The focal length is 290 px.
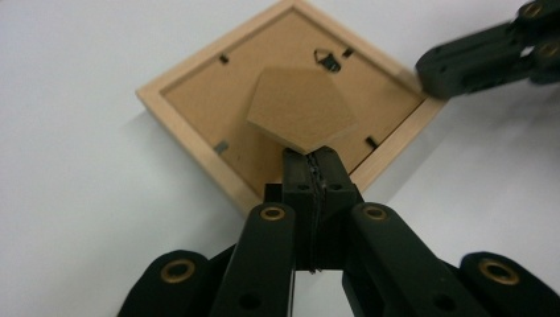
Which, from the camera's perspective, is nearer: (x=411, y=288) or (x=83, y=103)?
(x=411, y=288)

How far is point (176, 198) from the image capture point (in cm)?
15.9

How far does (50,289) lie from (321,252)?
5.55 inches

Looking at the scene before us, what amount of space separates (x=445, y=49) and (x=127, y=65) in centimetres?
19.8

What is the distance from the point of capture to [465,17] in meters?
0.225

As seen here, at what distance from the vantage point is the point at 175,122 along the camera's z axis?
0.146m

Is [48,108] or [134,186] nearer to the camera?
[134,186]

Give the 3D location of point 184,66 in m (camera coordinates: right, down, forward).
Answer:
(-0.054, -0.052, 0.162)

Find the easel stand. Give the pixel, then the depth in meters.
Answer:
[300,110], 0.120 meters

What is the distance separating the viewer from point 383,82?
0.532 feet

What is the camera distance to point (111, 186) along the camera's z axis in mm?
162

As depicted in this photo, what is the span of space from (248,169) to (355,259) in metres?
0.075

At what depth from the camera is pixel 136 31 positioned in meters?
0.216

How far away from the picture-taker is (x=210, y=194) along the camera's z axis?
0.527 feet

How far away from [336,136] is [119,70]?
0.170 meters

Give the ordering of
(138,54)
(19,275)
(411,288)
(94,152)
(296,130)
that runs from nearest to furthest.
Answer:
(411,288), (296,130), (19,275), (94,152), (138,54)

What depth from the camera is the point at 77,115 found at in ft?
0.600

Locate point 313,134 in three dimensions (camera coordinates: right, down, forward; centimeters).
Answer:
(1.3, -0.9, 10.7)
